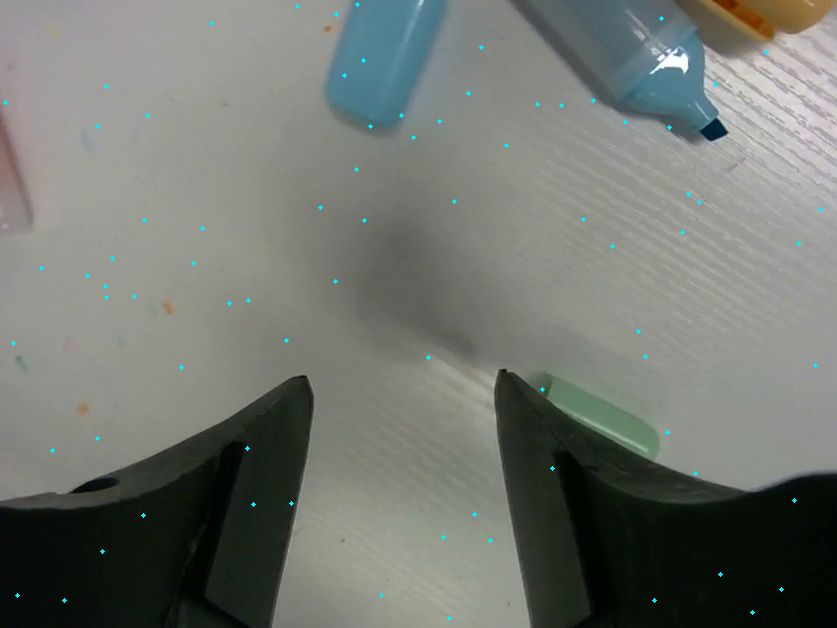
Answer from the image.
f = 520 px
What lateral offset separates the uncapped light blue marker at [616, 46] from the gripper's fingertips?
5.4 cm right
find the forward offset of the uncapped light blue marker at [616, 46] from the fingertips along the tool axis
5.1 cm
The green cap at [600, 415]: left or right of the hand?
right
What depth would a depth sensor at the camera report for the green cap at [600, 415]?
16.9 cm
